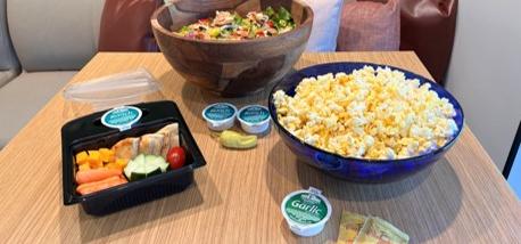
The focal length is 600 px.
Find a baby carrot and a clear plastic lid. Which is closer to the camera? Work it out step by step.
Baby carrot: pixel (100, 185), depth ≈ 75.3 cm
Clear plastic lid: pixel (114, 89), depth ≈ 105.1 cm
Compare the depths: 75.3 < 105.1
Closer: baby carrot
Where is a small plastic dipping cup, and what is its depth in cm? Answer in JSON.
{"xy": [306, 211], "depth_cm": 75.0}
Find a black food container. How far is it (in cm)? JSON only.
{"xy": [109, 137], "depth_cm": 83.2}
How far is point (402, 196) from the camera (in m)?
0.795
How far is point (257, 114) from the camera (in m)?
0.935
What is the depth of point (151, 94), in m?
1.045
